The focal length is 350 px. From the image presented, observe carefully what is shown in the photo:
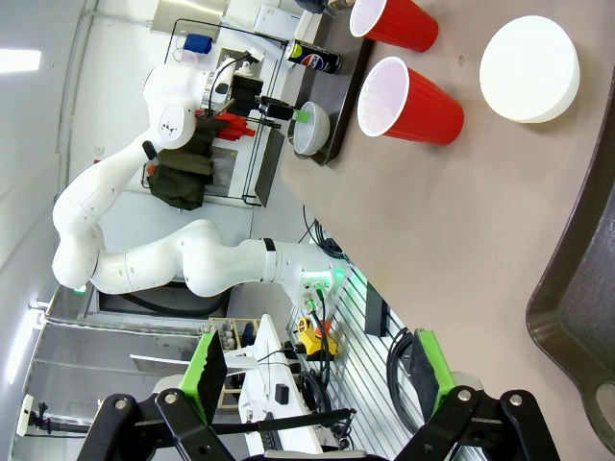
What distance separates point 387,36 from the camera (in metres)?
0.419

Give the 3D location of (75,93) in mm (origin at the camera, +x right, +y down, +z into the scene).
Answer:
(-2626, -1628, 3076)

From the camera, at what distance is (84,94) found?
3120mm

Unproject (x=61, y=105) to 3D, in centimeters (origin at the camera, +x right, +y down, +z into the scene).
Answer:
(-266.1, -142.9, 289.1)

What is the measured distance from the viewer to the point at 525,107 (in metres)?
0.255

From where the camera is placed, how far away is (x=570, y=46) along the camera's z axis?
20.2 cm

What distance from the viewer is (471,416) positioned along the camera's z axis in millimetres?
83

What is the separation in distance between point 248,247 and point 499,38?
0.730 meters

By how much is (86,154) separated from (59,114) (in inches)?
24.30

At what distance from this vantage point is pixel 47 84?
2.495 meters

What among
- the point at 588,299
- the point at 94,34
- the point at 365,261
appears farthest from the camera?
the point at 94,34

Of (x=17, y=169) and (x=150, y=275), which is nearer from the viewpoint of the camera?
(x=150, y=275)

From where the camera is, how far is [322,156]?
28.47 inches

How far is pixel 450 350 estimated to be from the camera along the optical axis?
1.225 ft

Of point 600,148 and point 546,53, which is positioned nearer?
point 600,148

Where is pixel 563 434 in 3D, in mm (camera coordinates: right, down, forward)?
(233, 180, 219)

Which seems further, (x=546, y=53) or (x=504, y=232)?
(x=504, y=232)

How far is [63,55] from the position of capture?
8.599 feet

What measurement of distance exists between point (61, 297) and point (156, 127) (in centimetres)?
408.4

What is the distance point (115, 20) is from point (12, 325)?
337.9 centimetres

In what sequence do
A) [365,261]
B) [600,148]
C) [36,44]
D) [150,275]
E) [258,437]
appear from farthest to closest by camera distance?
[36,44] → [258,437] → [150,275] → [365,261] → [600,148]

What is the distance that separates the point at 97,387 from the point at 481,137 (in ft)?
12.438

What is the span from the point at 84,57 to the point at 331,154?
3.879 m
